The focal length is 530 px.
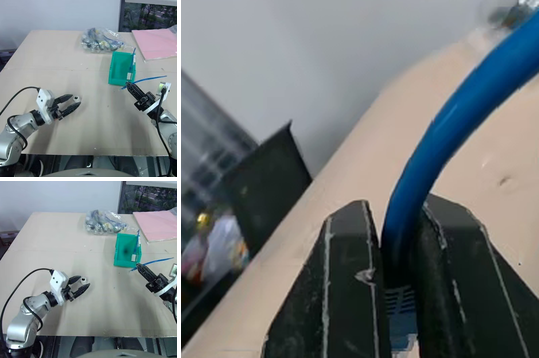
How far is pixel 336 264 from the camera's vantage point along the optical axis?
73mm

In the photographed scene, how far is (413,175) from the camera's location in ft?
0.25

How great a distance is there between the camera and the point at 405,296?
0.295 feet

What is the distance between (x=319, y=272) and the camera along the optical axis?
0.235ft

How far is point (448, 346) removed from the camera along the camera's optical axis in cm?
6.4

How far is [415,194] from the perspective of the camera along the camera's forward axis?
7.8 centimetres

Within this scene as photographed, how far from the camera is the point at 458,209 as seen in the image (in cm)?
8.5

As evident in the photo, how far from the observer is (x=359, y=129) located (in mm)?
772

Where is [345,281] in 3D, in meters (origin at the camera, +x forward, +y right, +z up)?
(0.070, -0.002, -0.013)

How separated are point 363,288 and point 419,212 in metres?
0.02

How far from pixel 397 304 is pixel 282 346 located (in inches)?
1.23

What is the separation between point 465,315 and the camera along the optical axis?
65 mm

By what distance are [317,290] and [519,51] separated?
0.04 meters

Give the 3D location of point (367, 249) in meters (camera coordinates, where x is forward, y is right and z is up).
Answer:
(0.075, 0.001, -0.010)

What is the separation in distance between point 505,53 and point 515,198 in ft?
0.97

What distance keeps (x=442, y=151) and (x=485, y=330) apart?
0.02 metres

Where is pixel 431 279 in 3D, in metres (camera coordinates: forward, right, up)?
(0.073, 0.010, -0.013)
